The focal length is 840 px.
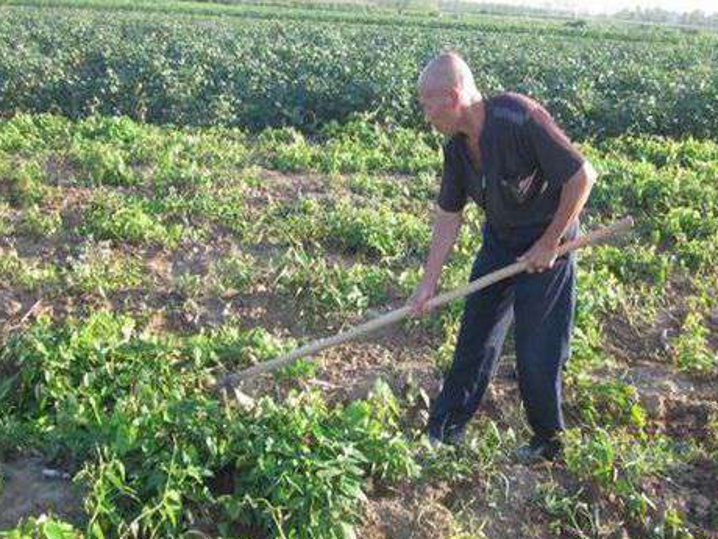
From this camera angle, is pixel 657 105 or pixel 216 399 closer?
pixel 216 399

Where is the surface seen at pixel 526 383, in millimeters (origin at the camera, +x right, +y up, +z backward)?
(770, -523, -3837)

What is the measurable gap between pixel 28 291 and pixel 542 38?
69.7 ft

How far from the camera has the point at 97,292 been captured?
5466 millimetres

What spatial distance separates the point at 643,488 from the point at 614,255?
3030 mm

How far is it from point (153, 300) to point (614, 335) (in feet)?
9.96

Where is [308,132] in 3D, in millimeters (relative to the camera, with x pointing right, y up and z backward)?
(-698, 1889, -11580)

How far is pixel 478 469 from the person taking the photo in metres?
3.86

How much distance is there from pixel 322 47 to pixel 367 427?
12454mm

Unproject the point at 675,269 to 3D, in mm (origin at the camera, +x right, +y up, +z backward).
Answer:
(2484, -1, -6586)

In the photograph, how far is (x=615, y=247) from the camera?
6966 millimetres

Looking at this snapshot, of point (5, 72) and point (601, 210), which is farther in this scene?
point (5, 72)

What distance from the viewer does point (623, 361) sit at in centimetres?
524

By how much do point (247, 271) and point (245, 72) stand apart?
703 cm

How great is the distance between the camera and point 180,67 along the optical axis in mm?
12174

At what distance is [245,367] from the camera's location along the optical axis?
443 cm

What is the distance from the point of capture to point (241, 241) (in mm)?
6656

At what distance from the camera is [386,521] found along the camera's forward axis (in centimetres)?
354

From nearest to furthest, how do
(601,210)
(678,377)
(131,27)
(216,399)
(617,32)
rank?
(216,399), (678,377), (601,210), (131,27), (617,32)

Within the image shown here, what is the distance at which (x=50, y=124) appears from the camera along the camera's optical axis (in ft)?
31.6

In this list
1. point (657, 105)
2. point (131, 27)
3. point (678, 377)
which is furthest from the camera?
point (131, 27)

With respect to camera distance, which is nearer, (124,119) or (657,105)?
(124,119)

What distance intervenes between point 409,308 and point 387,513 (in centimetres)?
96
